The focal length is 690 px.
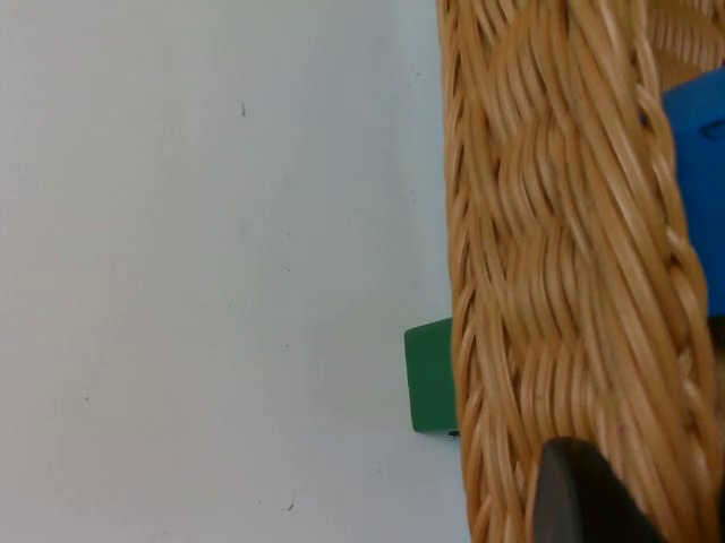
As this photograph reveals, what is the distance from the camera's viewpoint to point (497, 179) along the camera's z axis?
139mm

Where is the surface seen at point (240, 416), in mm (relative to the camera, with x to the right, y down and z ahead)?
(-54, 57, 300)

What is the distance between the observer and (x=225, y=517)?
28.6 centimetres

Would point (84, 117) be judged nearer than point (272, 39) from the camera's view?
Yes

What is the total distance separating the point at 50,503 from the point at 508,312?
0.649 feet

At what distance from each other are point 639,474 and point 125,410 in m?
0.217

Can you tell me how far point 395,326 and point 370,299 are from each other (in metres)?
0.020

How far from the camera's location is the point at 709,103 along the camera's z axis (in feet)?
0.575

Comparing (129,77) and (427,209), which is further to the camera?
(427,209)

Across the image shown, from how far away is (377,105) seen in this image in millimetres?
401

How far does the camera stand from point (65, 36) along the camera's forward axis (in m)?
0.301

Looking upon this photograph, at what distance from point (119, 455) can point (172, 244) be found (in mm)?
89

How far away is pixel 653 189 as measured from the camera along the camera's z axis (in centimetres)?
11.2

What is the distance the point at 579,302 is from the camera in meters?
0.116

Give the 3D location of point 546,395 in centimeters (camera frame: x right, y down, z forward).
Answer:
(3.1, 1.9, 11.9)

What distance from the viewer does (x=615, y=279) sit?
109 mm

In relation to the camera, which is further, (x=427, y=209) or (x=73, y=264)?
(x=427, y=209)

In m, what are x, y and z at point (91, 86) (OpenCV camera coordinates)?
(-0.119, -0.085, 0.302)

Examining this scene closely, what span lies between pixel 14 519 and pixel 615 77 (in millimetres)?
237

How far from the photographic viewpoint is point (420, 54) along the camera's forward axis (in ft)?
1.427

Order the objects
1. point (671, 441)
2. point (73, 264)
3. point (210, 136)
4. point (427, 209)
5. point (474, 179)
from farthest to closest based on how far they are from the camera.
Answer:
point (427, 209) → point (210, 136) → point (73, 264) → point (474, 179) → point (671, 441)

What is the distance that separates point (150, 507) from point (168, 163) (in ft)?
0.480

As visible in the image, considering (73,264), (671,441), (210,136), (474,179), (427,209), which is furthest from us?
(427,209)
